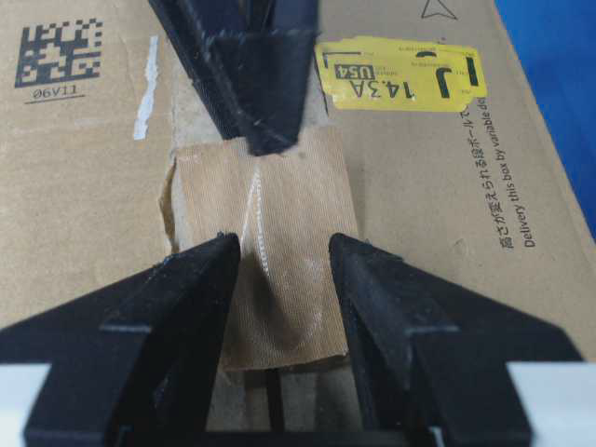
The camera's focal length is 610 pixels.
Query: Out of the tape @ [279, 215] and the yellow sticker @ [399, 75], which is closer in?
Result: the tape
